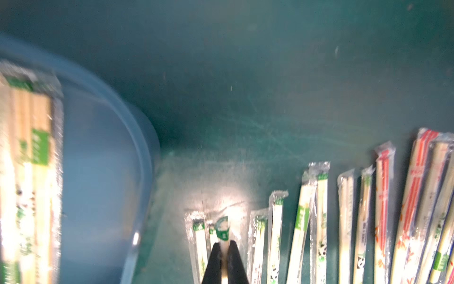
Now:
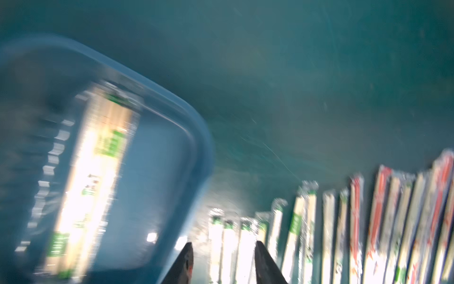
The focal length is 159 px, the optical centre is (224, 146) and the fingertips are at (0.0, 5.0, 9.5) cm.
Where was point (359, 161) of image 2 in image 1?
[388, 126]
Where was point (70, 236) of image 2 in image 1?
[21, 264]
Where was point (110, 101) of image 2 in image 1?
[19, 89]
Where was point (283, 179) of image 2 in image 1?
[282, 163]
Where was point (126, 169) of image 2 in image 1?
[66, 178]
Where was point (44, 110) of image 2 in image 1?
out of view
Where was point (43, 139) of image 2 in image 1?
out of view
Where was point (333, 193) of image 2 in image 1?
[352, 174]
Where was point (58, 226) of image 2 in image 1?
[3, 256]
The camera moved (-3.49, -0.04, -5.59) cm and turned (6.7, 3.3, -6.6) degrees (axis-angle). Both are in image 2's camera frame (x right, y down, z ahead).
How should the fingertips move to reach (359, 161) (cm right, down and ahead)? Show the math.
Match in image 1: (388, 126)
Lens distortion: small
Without the rotation = (388, 126) rotated by (-6.7, -3.3, 6.6) degrees = (370, 163)
Shift in x = 370 − 359 = 11 px
Pixels from centre = 370 − 224 = 146 px
Depth = (focal length × move right − pixels from centre × move ahead) ÷ shift = (159 × (-3.49) − 146 × (-5.59)) ÷ 11 = (-554.91 − (-816.14)) ÷ 11 = 261.23 ÷ 11 = 23.7 cm
Right of the camera ≈ 20.1 cm
Down from the camera ≈ 2.0 cm
From the fingertips = (right, down, depth) − fingertips = (20.1, 2.0, 23.7) − (0.0, 5.0, 9.5) = (20.1, -3.0, 14.2) cm
Between the fingers? no
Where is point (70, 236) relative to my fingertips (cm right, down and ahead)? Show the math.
Match in image 1: (21, 264)
Lens distortion: small
Without the rotation = (21, 264) rotated by (-6.7, -3.3, 6.6) degrees = (-44, 278)
Shift in x = -44 − 70 = -114 px
Pixels from centre = -44 − 224 = -268 px
Depth = (focal length × move right − pixels from centre × move ahead) ÷ shift = (159 × (-3.49) − (-268) × (-5.59)) ÷ (-114) = (-554.91 − 1498.12) ÷ (-114) = -2053.03 ÷ (-114) = 18.0 cm
Right of the camera ≈ -17.6 cm
Down from the camera ≈ 9.5 cm
From the fingertips = (right, down, depth) − fingertips = (-17.6, 9.5, 18.0) − (0.0, 5.0, 9.5) = (-17.6, 4.5, 8.5) cm
Between the fingers? no
